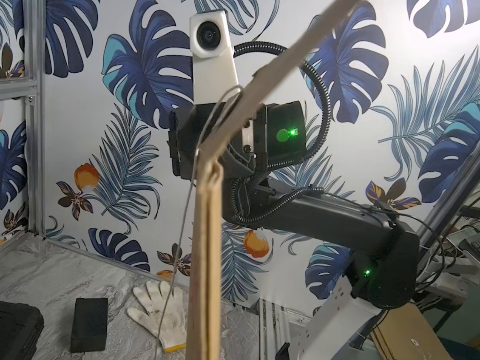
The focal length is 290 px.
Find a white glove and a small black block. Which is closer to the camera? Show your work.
White glove: at (153, 296), depth ≈ 77.8 cm
Small black block: at (88, 340), depth ≈ 59.2 cm
Compare the depths: 59.2 < 77.8
Closer: small black block
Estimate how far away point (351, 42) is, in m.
0.57
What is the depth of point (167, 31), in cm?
62.8
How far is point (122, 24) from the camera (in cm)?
63.8
